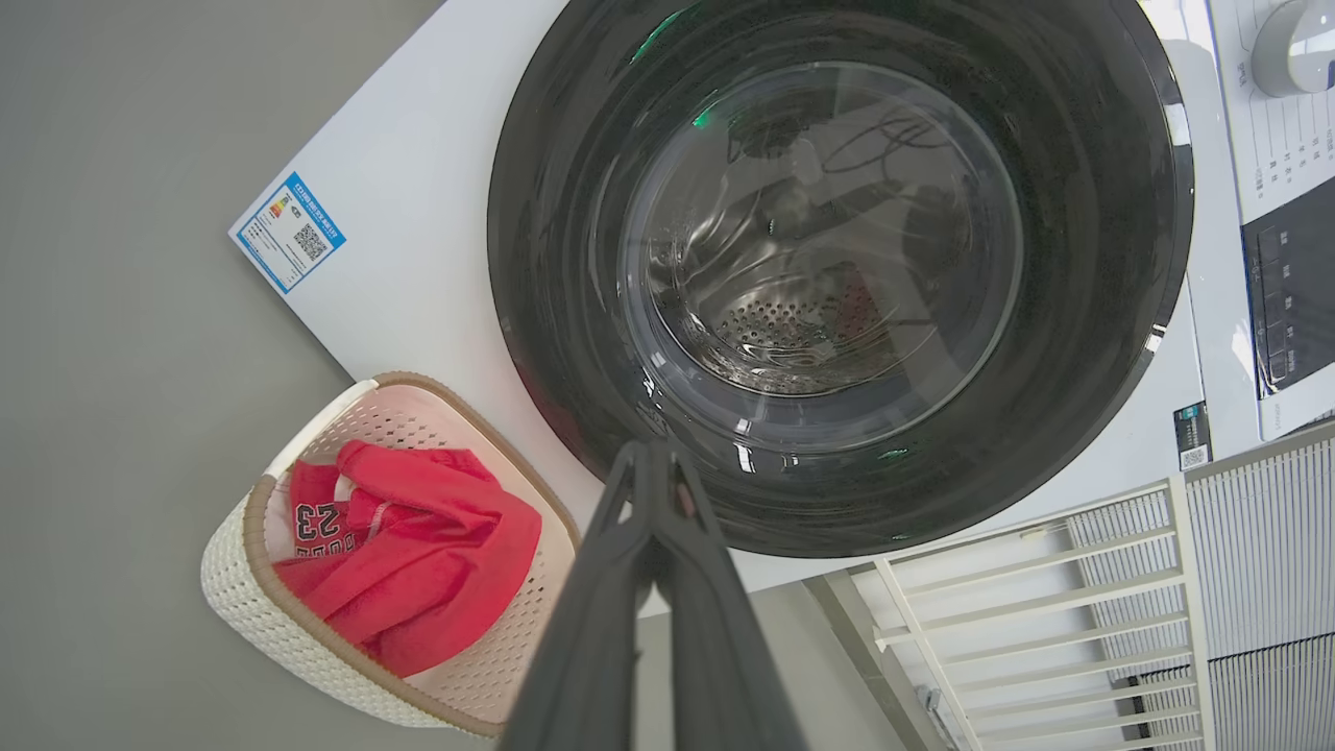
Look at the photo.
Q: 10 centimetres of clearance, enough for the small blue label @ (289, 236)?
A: yes
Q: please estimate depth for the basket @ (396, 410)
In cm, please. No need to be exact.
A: about 44 centimetres
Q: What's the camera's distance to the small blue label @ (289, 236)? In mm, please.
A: about 435 millimetres
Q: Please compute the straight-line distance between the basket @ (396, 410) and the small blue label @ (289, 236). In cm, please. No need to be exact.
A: about 18 centimetres
